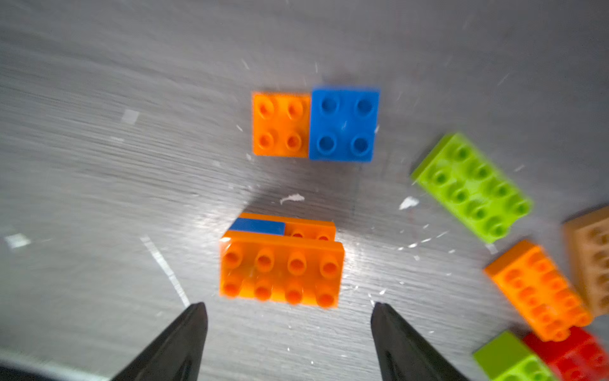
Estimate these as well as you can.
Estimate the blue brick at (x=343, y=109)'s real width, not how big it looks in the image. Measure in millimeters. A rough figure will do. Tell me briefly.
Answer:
My estimate is 30 mm.
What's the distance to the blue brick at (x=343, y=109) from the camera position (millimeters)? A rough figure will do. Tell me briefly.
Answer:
97 mm or so.
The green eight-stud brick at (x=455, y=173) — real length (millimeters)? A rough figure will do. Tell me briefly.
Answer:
Estimated 62 mm.
